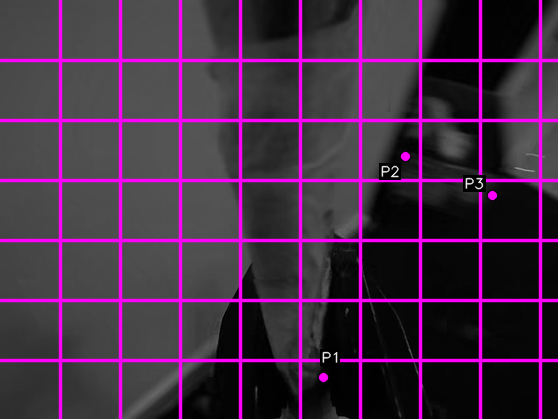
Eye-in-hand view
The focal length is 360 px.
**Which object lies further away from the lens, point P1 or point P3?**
Point P3.

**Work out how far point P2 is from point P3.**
23.7 cm.

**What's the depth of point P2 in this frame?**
89.4 cm.

